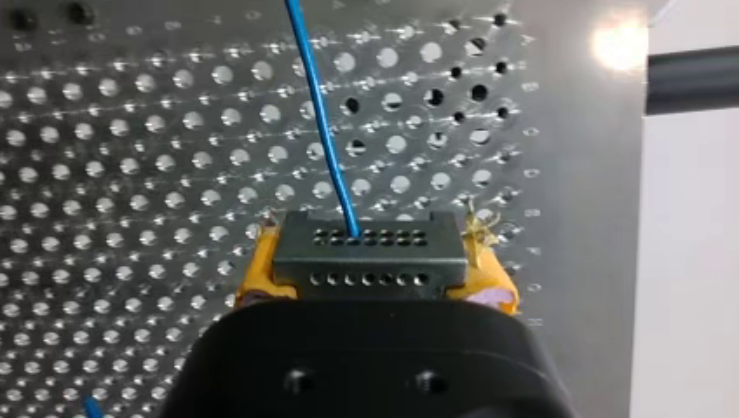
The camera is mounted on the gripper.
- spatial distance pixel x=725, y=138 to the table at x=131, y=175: 309 mm
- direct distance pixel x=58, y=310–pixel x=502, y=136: 271 mm
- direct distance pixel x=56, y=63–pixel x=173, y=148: 71 mm
